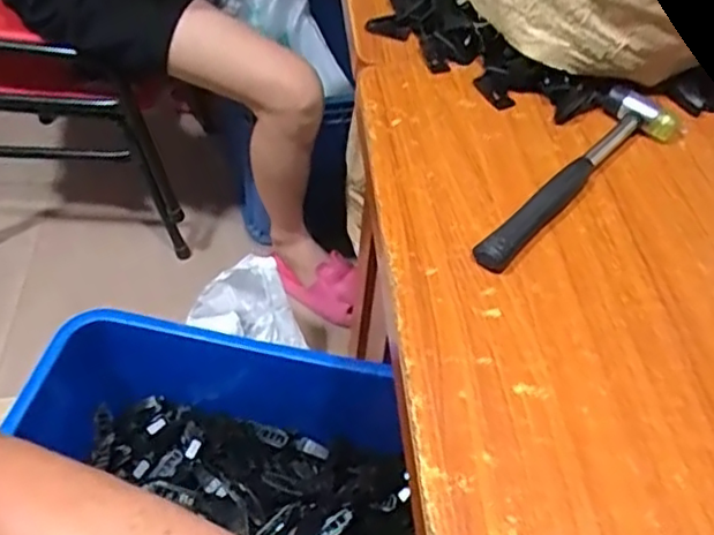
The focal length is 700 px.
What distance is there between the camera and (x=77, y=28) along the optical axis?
95.5 centimetres

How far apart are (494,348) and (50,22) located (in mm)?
825

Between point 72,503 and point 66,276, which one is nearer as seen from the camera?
point 72,503

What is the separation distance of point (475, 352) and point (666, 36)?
0.325m

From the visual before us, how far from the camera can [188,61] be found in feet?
2.976

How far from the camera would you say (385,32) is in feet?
2.187

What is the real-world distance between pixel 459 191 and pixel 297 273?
0.692m

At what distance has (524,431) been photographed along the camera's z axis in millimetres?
390

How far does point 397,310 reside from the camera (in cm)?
44.1

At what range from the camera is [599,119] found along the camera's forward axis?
592 millimetres

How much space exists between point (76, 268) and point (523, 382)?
0.973 m

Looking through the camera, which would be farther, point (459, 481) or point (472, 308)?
point (472, 308)

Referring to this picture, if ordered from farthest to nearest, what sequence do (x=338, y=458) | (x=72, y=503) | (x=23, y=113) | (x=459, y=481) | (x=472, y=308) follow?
(x=23, y=113)
(x=338, y=458)
(x=472, y=308)
(x=459, y=481)
(x=72, y=503)

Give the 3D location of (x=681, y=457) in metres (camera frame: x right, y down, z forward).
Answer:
(0.179, 0.105, 0.389)

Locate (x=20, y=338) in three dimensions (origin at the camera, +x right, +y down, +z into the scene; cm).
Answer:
(-55.7, 11.7, 116.3)

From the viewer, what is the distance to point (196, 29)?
0.872 meters

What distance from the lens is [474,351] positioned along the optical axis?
425 mm

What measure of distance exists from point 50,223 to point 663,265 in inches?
43.64

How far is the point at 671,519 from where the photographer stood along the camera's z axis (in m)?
0.365

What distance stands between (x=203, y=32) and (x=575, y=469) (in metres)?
0.705

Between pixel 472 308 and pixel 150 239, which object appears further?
pixel 150 239

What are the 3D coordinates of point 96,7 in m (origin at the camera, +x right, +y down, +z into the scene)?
(-0.350, -0.349, 0.944)

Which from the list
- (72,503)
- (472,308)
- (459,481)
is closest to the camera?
(72,503)
